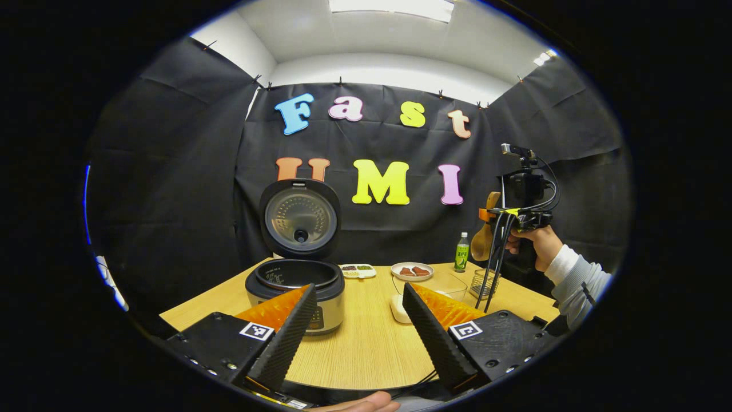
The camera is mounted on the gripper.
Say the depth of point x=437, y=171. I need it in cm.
approximately 111.2 cm
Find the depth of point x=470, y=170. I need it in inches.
approximately 43.4 in
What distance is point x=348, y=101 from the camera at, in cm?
approximately 105.3 cm
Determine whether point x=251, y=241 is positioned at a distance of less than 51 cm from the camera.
no
